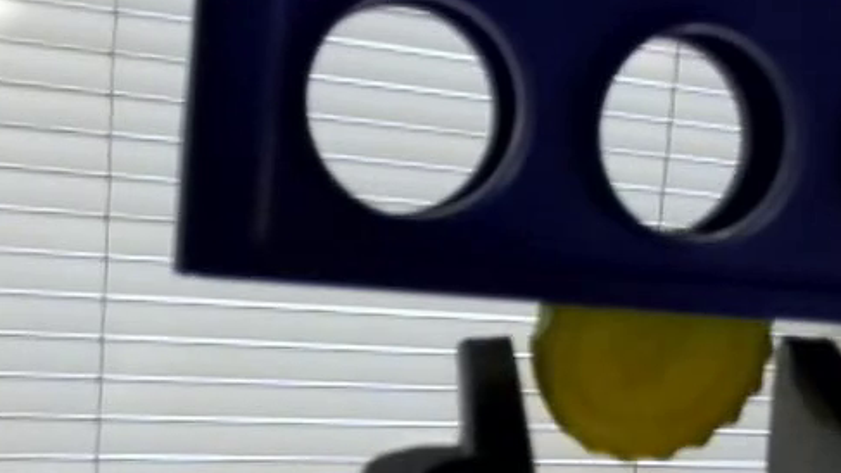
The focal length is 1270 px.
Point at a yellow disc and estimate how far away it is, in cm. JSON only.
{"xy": [650, 377], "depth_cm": 16.4}
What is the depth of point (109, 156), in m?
0.67
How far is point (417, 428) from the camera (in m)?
0.73
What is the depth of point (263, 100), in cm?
14.1
